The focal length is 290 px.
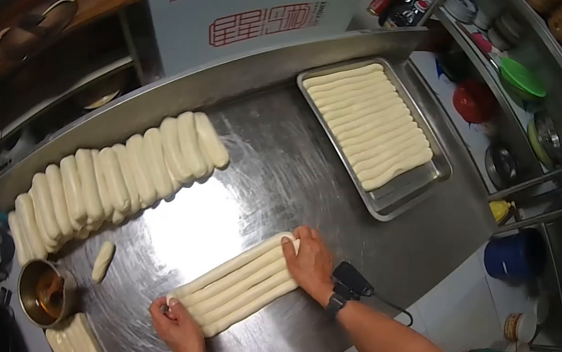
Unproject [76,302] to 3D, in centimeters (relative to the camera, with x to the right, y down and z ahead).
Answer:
(-41.6, 23.4, 43.1)

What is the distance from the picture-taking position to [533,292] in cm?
131.5

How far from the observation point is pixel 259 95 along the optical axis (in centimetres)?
65.9

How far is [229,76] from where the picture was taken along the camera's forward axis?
580mm

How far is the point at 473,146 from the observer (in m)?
1.57

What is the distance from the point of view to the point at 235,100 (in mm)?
640

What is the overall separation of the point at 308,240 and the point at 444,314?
5.511ft

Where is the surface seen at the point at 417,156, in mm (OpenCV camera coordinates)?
(342, -58, 677)

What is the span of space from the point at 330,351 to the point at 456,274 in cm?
148.6

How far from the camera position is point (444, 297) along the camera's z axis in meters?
1.57

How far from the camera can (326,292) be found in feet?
1.49

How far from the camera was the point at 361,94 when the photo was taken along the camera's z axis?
697 mm

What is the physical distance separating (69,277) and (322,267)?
0.50m

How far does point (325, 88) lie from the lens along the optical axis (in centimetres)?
67.8

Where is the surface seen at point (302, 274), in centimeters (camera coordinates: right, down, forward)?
(3.6, 16.8, 47.8)

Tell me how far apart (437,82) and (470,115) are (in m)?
0.32
